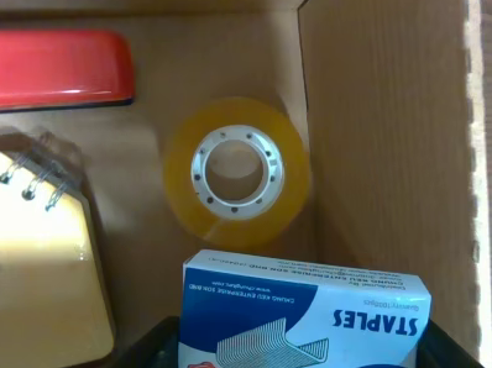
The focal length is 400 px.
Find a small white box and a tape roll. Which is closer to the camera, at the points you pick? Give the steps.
Small white box: pixel (302, 331), depth ≈ 8.3 cm
Tape roll: pixel (237, 222), depth ≈ 15.3 cm
Compare the depths: 8.3 < 15.3
Closer: small white box
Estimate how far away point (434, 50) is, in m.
0.089
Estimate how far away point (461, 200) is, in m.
0.088
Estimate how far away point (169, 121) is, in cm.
15.6
